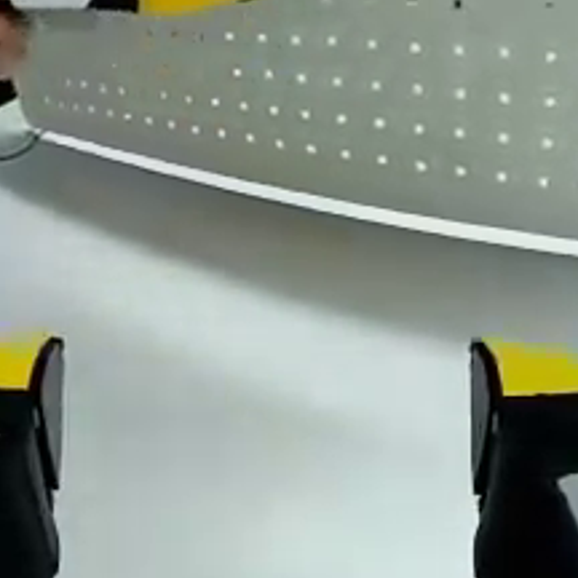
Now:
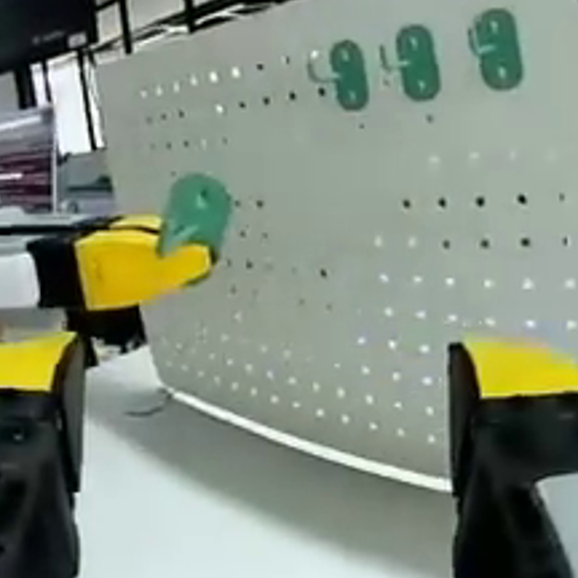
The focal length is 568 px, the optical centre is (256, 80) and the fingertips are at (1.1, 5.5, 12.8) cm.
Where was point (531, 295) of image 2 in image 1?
[414, 15]
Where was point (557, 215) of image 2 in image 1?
out of view
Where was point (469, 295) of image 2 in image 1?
[349, 15]
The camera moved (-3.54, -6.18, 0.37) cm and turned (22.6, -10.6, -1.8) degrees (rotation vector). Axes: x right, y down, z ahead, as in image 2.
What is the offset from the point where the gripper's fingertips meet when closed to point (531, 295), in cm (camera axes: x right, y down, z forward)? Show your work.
Same point in image 1: (414, 15)
Lens distortion: too large to triangulate
Estimated depth ≈ 28.3 cm
Right of the camera ≈ 15.8 cm
Down from the camera ≈ 12.4 cm
Offset = (right, down, depth) − fingertips = (15.8, 12.4, 28.3) − (1.1, 5.5, 12.8) = (14.7, 6.9, 15.5) cm
Would the fingertips close on that exact spot? no
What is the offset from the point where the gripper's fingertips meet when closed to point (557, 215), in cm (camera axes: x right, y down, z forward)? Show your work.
Same point in image 1: out of view, so can't triangulate
Estimated depth ≈ 27.1 cm
Right of the camera ≈ 16.3 cm
Down from the camera ≈ 7.3 cm
Offset = (right, down, depth) − fingertips = (16.3, 7.3, 27.1) − (1.1, 5.5, 12.8) = (15.2, 1.8, 14.3) cm
Would the fingertips close on that exact spot? no
